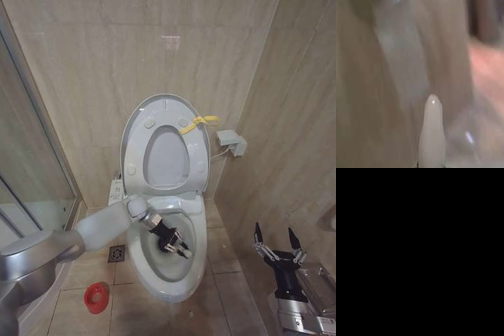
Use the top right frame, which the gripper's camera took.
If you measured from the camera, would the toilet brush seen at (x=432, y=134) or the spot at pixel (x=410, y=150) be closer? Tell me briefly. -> Going with the toilet brush seen at (x=432, y=134).
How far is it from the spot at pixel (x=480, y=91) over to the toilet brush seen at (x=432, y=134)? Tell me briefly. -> approx 85.3 centimetres
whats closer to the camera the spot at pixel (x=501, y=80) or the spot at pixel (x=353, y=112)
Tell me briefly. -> Pretty sure it's the spot at pixel (x=353, y=112).
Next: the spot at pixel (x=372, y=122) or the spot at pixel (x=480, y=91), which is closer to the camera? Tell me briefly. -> The spot at pixel (x=372, y=122) is closer to the camera.
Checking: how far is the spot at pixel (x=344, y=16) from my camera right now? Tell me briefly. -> It's roughly 53.5 centimetres from the lens.
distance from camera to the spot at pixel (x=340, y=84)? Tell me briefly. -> Depth: 56.7 centimetres.
